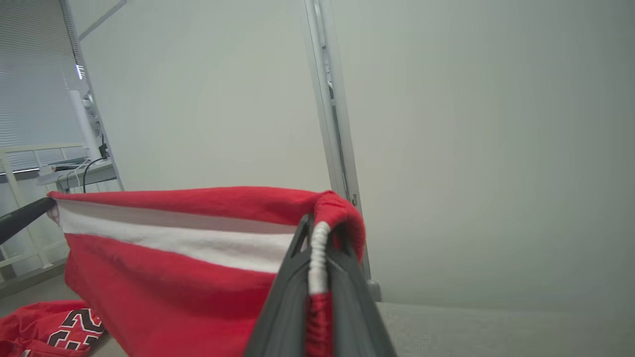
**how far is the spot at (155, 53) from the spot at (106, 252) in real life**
906 mm

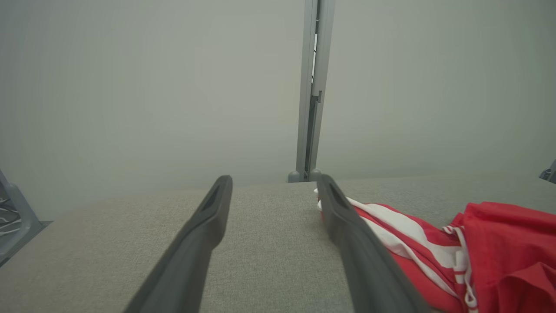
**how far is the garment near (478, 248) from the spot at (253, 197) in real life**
306 mm

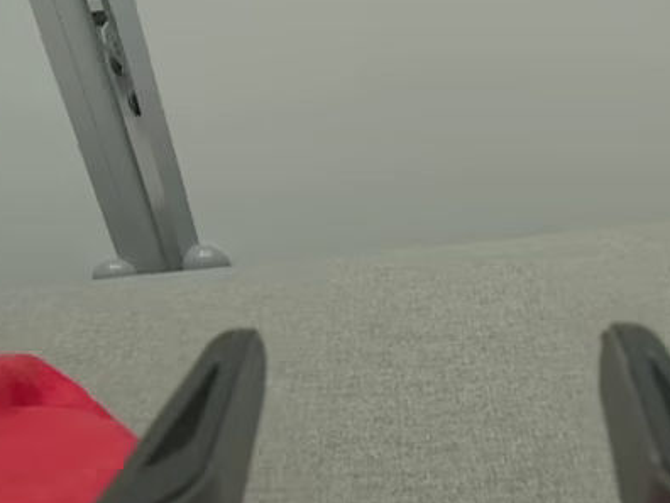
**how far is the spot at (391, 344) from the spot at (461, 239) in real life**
387 mm

